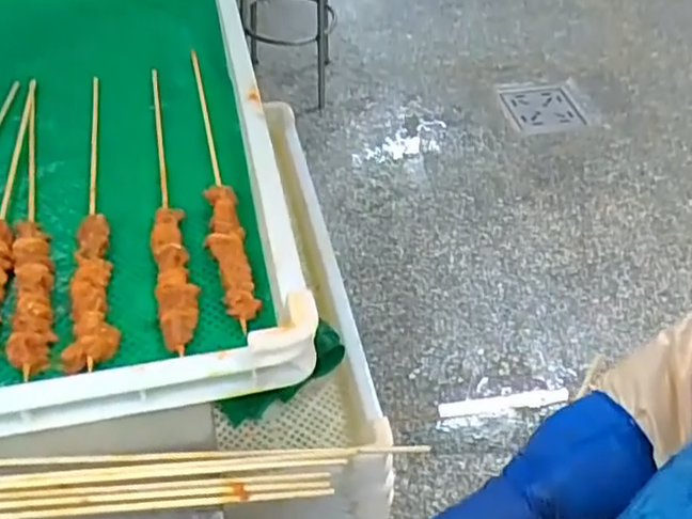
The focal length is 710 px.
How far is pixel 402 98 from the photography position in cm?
229.4

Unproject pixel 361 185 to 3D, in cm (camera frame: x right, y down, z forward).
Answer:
(4.4, -21.0, 200.6)

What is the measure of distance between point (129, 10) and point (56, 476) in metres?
0.65

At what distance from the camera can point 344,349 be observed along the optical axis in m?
1.01

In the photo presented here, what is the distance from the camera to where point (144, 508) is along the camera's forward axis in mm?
546

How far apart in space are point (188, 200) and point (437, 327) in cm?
105.5

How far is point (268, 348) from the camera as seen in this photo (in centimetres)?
57.9

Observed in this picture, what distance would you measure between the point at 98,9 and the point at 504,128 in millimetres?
1568

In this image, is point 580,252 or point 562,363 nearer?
point 562,363

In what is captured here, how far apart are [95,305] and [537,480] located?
16.41 inches

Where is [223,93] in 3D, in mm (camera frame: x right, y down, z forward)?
(-154, -209, 889)

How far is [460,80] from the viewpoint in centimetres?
241.6

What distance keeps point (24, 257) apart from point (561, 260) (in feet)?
4.98

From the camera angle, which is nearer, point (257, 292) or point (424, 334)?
point (257, 292)

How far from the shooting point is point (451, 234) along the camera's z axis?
190.2 centimetres

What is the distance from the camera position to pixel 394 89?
2.32 meters

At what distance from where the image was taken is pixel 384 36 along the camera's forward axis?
7.794ft

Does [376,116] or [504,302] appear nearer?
[504,302]

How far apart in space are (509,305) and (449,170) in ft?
1.67

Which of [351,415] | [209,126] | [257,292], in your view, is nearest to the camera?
[257,292]

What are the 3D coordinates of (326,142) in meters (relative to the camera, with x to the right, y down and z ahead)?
(-0.058, -0.345, 2.084)

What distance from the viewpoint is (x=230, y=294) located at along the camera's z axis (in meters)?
0.67

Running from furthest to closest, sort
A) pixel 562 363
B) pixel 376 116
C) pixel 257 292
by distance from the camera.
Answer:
1. pixel 376 116
2. pixel 562 363
3. pixel 257 292
